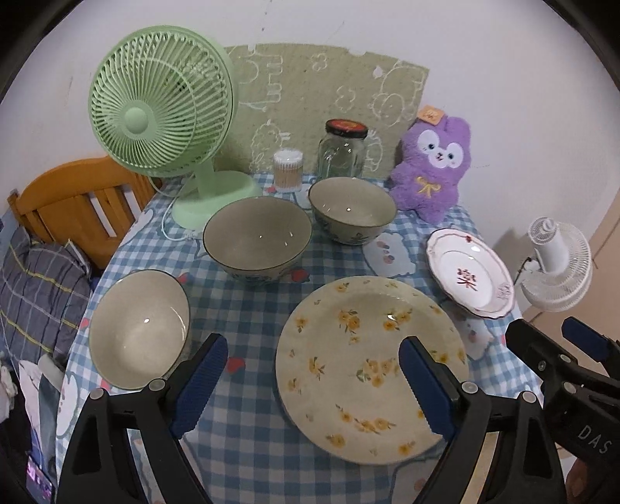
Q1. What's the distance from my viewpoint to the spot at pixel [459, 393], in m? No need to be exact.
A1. 0.07 metres.

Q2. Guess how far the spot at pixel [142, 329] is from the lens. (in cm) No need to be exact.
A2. 21 centimetres.

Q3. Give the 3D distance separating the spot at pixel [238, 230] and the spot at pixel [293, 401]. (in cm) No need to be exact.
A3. 22 centimetres.

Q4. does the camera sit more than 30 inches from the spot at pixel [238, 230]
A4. No.

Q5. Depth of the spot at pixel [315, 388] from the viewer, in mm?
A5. 202 millimetres.

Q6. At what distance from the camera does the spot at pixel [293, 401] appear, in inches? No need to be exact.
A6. 7 inches.

